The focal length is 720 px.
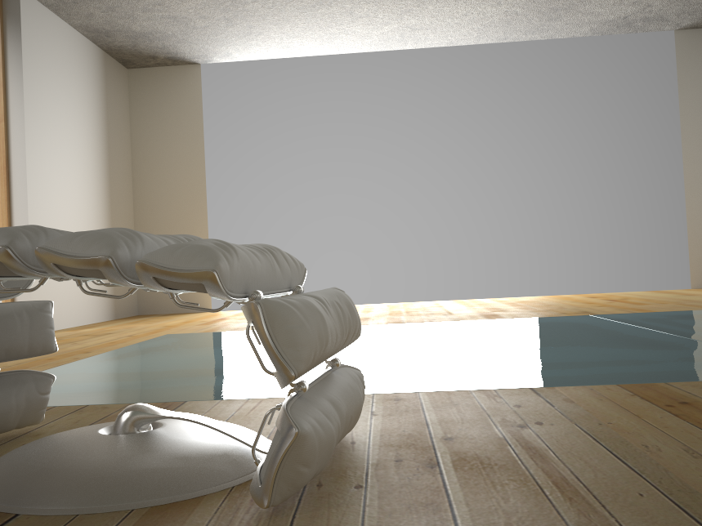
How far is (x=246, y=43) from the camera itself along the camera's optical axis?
6553 mm

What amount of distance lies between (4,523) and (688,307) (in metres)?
4.34

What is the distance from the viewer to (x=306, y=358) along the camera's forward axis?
1.02 metres

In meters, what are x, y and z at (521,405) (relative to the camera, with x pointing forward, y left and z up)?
(1.70, -0.40, -0.33)

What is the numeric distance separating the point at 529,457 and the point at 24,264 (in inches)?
34.7

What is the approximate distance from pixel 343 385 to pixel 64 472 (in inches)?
19.4

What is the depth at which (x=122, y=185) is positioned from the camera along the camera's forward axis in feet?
22.5

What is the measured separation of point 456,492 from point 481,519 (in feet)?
0.39

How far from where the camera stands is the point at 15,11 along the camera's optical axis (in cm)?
504

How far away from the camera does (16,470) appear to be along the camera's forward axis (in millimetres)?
1172

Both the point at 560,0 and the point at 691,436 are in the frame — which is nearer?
the point at 691,436

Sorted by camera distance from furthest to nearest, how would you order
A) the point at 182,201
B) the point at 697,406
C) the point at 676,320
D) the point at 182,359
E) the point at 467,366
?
the point at 182,201 > the point at 676,320 > the point at 182,359 > the point at 467,366 > the point at 697,406

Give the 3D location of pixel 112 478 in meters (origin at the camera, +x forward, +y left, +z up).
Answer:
(1.11, 0.37, -0.33)

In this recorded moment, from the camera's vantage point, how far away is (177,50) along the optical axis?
6.63 meters

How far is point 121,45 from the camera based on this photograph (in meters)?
6.41

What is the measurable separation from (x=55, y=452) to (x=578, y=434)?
3.10ft

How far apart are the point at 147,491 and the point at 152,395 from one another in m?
1.04

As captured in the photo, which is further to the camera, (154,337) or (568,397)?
(154,337)

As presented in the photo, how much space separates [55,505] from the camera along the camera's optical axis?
1.07m

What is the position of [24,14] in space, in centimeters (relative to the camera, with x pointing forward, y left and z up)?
(510, 233, 177)

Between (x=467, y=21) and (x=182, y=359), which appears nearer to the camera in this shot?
(x=182, y=359)

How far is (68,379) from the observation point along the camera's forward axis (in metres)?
2.55

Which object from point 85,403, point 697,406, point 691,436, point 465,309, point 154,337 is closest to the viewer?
point 691,436
